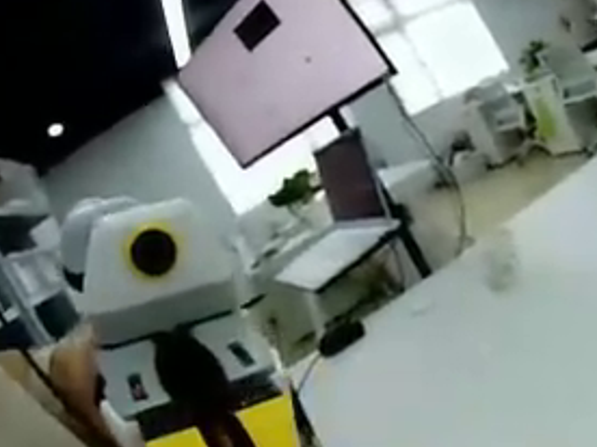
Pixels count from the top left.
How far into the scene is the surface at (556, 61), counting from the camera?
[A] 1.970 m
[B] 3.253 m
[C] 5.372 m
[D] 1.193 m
[B]
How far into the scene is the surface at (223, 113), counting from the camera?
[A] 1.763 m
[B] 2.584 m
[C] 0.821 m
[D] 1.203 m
[D]
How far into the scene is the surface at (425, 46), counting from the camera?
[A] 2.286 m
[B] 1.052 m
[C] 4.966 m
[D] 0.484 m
[C]
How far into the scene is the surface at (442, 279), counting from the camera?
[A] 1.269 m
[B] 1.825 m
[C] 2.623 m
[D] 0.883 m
[D]
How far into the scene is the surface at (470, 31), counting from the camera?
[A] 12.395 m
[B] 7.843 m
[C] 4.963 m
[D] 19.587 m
[C]
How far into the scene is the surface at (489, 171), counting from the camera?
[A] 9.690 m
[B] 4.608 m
[B]
